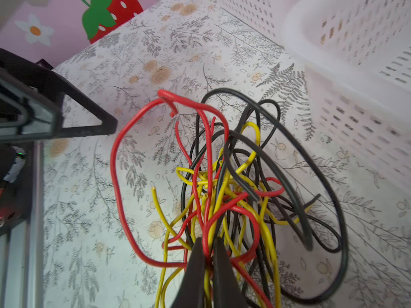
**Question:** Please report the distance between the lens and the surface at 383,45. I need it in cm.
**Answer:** 19.1 cm

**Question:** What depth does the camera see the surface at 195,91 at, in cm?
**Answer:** 26.1 cm

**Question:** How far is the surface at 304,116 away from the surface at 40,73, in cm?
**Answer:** 27.7 cm

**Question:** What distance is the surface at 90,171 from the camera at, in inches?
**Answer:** 9.9 in

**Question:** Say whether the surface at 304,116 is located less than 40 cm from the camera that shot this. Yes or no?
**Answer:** Yes

